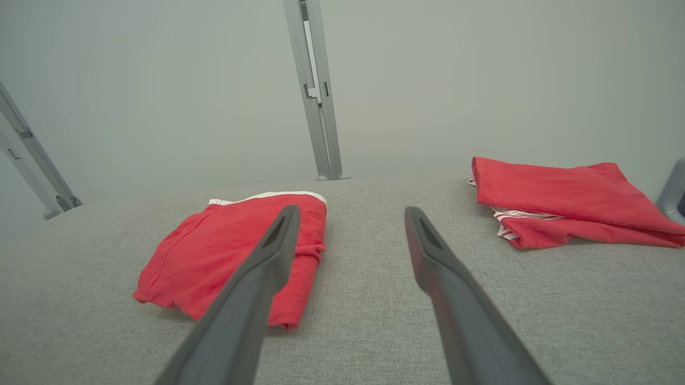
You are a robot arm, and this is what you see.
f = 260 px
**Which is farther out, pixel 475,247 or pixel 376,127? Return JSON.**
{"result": "pixel 376,127"}

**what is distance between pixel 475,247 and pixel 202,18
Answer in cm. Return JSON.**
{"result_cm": 76.9}

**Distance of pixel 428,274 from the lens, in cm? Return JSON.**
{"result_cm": 8.1}

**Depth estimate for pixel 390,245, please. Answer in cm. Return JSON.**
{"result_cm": 30.0}

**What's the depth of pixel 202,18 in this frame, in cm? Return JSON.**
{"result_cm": 63.2}

